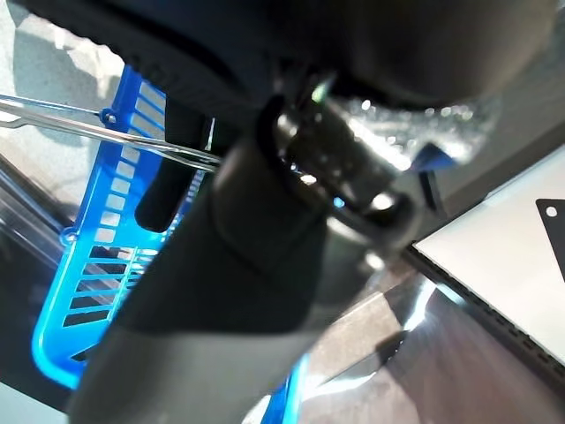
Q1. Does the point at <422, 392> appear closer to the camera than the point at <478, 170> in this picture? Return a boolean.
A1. false

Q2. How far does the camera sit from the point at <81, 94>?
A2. 0.439 metres

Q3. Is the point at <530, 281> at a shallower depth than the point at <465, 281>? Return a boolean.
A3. true

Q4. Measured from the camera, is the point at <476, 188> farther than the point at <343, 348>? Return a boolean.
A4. false

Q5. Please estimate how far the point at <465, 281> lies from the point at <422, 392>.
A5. 0.304 metres

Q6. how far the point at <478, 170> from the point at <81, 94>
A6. 0.709 metres

